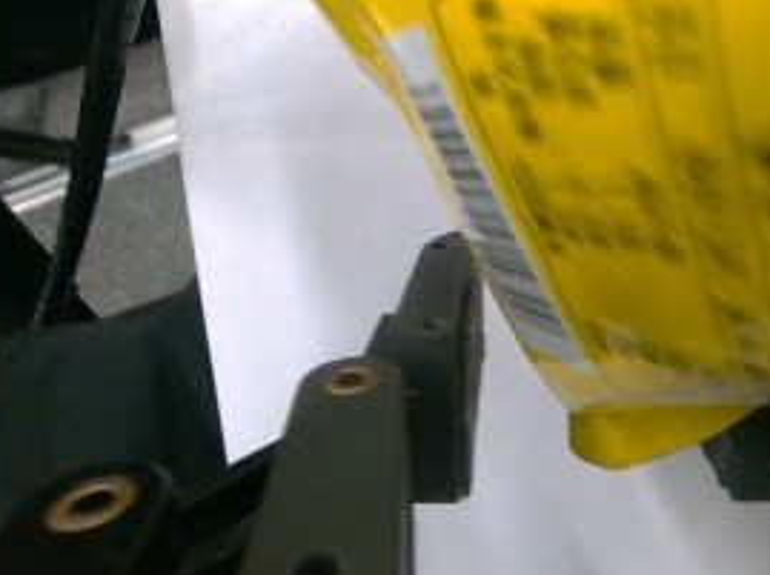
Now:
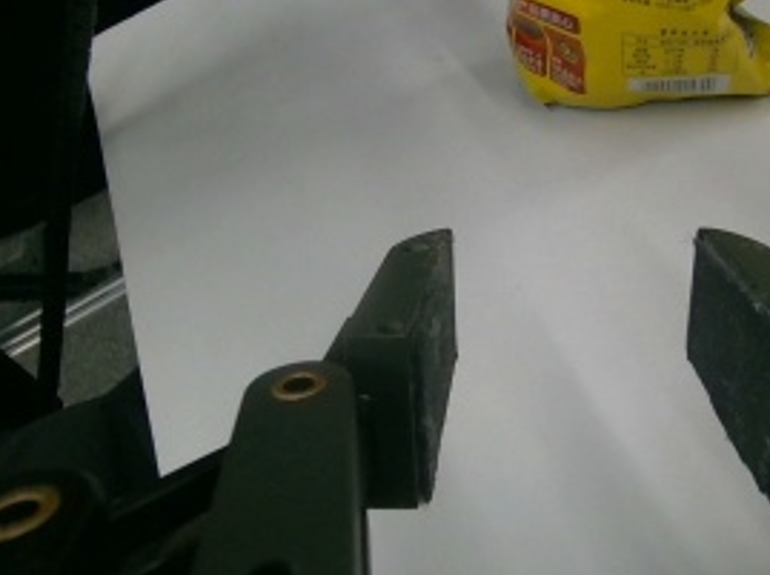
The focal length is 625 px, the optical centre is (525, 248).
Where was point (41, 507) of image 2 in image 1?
on the gripper
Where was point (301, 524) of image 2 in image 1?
on the gripper
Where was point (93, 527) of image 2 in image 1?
on the gripper
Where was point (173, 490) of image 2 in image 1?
on the gripper
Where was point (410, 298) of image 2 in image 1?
on the gripper
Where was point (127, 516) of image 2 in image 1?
on the gripper
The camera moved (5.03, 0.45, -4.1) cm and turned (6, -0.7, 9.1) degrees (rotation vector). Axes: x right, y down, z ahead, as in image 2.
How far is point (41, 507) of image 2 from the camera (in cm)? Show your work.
Same point in image 1: it moves with the camera, so can't triangulate
Estimated depth ≈ 5.6 cm
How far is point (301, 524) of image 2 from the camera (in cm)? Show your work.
Same point in image 1: it moves with the camera, so can't triangulate
Estimated depth ≈ 5.1 cm
